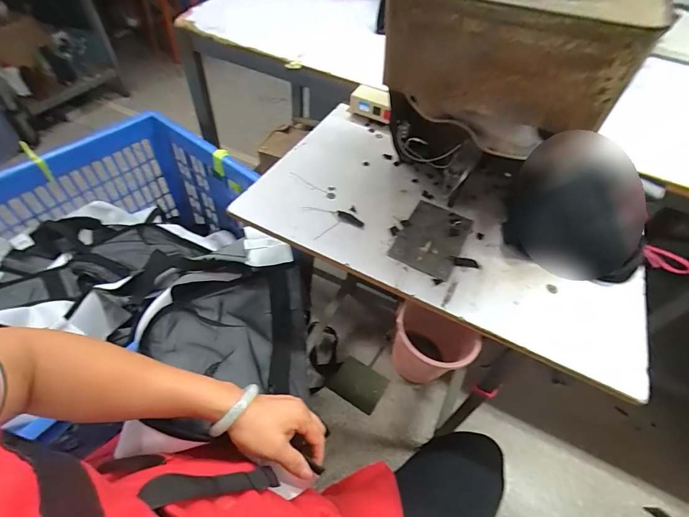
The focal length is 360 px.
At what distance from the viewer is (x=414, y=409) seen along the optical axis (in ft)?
3.411

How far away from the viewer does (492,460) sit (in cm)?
52.3

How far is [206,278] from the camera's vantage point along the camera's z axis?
684mm

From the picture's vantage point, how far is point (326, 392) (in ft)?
3.469

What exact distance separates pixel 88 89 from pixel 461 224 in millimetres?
1894

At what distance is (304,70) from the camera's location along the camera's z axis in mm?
748

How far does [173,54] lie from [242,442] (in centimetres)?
212.4

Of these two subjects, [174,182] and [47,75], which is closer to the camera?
[174,182]

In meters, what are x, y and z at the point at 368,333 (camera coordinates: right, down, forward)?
(0.078, 0.243, 1.163)

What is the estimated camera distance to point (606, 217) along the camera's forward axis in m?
0.535

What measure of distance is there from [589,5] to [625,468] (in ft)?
4.180

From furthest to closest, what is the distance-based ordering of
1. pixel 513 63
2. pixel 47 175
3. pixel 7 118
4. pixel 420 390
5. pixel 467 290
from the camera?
pixel 7 118 > pixel 420 390 > pixel 47 175 > pixel 467 290 > pixel 513 63

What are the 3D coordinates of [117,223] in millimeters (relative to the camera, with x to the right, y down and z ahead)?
(-657, -102, 1035)

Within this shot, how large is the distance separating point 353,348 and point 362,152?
675 millimetres

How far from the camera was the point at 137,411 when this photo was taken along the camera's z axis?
1.252 feet

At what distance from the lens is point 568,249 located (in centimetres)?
53.5

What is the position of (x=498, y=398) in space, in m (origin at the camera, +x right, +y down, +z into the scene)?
(0.505, 0.458, 1.174)

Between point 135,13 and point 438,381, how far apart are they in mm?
2606

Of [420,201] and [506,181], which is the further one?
[506,181]

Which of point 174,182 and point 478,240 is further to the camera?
point 174,182

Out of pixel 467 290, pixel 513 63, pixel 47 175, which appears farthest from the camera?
pixel 47 175

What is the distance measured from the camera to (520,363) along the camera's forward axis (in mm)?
1132

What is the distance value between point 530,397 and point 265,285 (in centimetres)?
96.6
